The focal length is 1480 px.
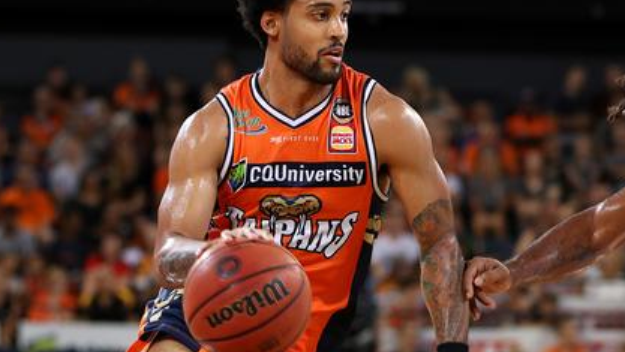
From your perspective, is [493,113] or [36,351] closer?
[36,351]

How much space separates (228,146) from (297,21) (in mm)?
533

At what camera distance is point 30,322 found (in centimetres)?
1397

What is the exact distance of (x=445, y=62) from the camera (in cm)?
1975

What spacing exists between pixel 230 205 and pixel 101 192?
10.5 meters

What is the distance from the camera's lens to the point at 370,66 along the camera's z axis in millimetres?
19682

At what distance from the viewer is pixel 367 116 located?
5.55 metres

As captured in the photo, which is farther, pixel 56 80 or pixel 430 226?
pixel 56 80

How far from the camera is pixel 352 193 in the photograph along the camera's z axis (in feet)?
18.1

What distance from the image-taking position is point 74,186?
1619cm

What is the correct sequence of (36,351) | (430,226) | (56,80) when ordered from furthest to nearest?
(56,80), (36,351), (430,226)

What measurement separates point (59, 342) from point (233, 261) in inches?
370

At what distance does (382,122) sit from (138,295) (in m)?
8.91

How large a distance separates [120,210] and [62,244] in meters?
0.70

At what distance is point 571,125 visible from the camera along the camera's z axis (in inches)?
680

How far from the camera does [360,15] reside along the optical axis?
1876 centimetres

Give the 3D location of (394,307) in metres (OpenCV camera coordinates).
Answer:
(0.78, 1.25, 14.00)

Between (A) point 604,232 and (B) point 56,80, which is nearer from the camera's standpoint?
(A) point 604,232

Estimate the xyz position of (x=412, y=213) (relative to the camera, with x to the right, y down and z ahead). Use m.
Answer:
(0.37, 0.14, 5.48)

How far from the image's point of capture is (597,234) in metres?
5.87

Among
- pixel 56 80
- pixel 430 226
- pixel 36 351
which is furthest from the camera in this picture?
pixel 56 80

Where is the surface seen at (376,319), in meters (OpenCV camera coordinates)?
(0.62, 1.37, 14.10)

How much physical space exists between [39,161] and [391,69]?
5.27 m
